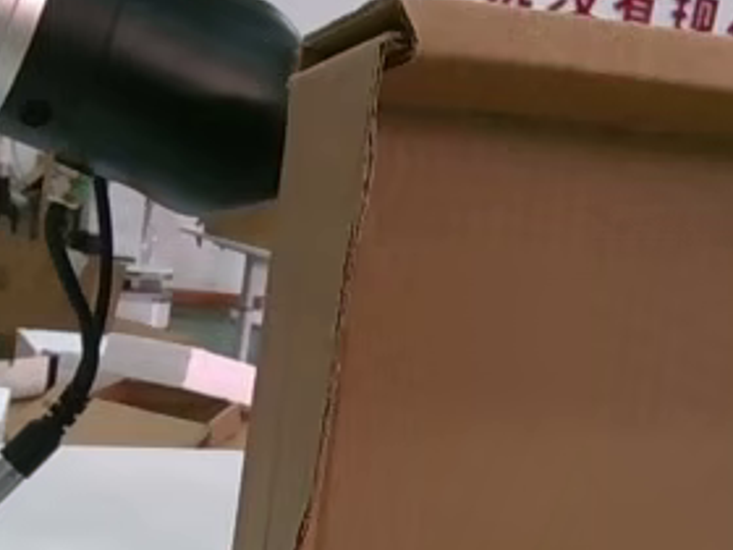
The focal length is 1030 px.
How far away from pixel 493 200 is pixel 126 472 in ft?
1.87

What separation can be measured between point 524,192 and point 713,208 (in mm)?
34

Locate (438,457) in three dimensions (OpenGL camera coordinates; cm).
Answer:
(1.1, -2.9, -16.5)

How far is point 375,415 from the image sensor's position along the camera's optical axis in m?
0.16

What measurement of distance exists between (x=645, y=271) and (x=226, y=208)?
0.651 ft

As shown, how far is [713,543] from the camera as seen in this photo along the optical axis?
182mm

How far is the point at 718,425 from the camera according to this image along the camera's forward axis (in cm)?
18.1

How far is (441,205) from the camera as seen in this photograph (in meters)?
0.16

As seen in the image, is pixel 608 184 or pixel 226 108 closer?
pixel 608 184

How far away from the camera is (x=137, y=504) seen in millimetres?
635

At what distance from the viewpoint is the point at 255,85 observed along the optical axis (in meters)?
0.33

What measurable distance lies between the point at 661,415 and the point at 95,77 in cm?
20.9

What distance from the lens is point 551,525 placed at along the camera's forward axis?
17.2 cm

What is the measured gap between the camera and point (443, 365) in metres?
0.17

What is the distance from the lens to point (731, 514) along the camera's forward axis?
18.3 centimetres

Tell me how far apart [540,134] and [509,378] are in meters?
0.04

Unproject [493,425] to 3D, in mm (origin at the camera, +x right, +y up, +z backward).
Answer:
(20, -25, -168)

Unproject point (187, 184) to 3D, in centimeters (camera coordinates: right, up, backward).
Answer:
(-6.0, 3.0, -34.0)

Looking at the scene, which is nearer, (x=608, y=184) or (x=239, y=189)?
(x=608, y=184)
